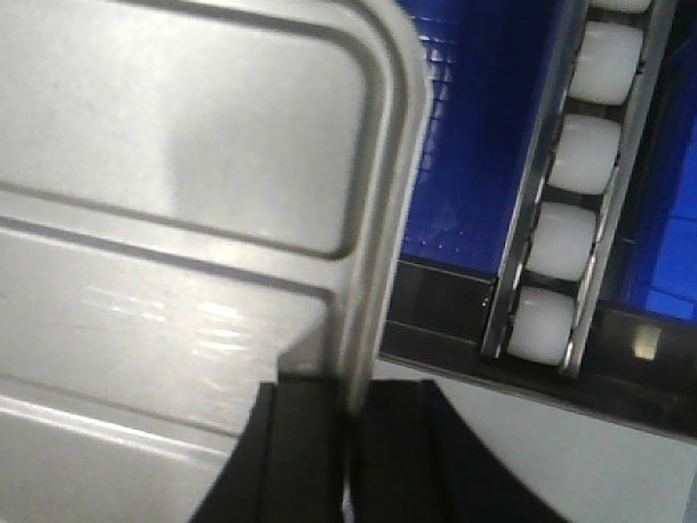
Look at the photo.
1. Does the spot at x=63, y=48 or the spot at x=599, y=48 sit farther from the camera?
[a] the spot at x=63, y=48
[b] the spot at x=599, y=48
[b]
2. Does the spot at x=9, y=284 or the spot at x=523, y=286 sit farther from the camera?
[a] the spot at x=9, y=284
[b] the spot at x=523, y=286
[b]
3. Does the spot at x=289, y=486 or the spot at x=284, y=0 sit farther from the camera?
[a] the spot at x=289, y=486
[b] the spot at x=284, y=0
[b]
4. depth from camera for the spot at x=317, y=428
[a] 50 mm
[b] 95 mm
[c] 27 mm
[b]
